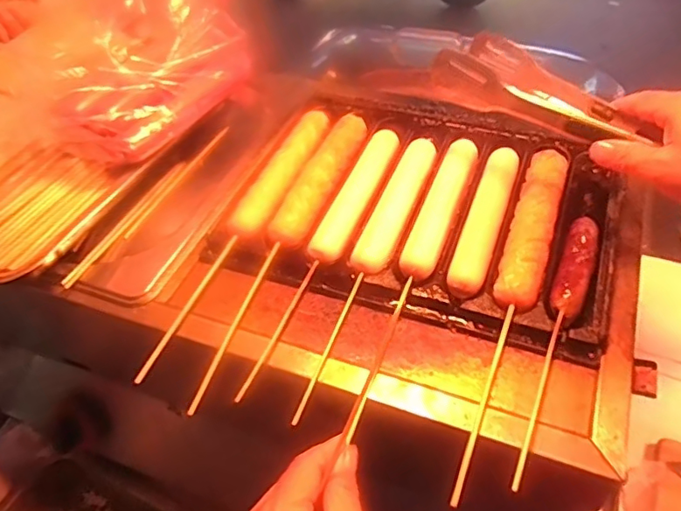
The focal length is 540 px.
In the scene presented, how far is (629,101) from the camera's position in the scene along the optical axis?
385 millimetres

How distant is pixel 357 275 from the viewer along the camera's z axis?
16.42 inches

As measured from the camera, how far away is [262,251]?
439 mm

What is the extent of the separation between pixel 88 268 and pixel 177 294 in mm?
84

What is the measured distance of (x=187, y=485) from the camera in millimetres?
556

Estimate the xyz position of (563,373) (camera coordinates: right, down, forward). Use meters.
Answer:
(0.145, 0.076, 0.354)

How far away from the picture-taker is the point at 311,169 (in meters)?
0.483

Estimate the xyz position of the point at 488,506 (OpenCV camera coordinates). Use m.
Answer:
(0.085, 0.144, 0.312)

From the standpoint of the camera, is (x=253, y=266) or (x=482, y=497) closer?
(x=482, y=497)

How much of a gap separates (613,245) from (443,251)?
12.8 centimetres

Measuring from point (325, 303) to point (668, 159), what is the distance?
0.796 feet

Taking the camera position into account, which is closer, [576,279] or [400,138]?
[576,279]

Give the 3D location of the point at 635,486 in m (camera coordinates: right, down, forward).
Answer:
(0.292, 0.229, 0.539)

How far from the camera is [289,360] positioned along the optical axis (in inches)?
14.88

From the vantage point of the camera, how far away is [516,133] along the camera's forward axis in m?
0.510

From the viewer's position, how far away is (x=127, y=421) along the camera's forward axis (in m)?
0.557

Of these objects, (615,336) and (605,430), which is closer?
(605,430)

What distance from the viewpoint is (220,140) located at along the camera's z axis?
55.9cm

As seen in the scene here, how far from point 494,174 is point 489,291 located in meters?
0.120

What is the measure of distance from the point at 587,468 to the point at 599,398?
49mm

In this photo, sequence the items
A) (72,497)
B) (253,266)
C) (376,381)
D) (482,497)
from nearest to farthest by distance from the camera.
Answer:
(482,497), (376,381), (253,266), (72,497)

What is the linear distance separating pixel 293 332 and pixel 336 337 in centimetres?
3.2

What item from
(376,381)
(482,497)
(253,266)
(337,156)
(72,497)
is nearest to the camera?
(482,497)
